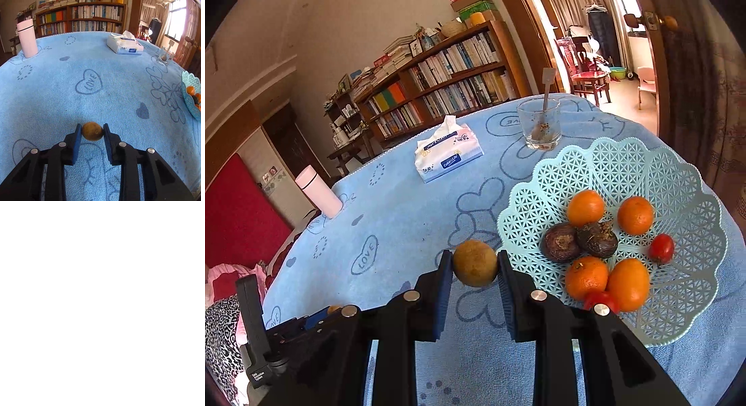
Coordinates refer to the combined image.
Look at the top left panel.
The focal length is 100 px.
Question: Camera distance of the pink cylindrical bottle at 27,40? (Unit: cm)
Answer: 21.3 cm

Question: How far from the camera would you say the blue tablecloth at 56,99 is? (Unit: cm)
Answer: 16.6 cm

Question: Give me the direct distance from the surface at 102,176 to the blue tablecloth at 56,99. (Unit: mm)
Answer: 153 mm

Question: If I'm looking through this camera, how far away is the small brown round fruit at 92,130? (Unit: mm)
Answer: 112 mm

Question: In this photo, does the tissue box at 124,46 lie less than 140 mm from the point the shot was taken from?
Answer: No

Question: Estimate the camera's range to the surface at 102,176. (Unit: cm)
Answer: 9.9 cm

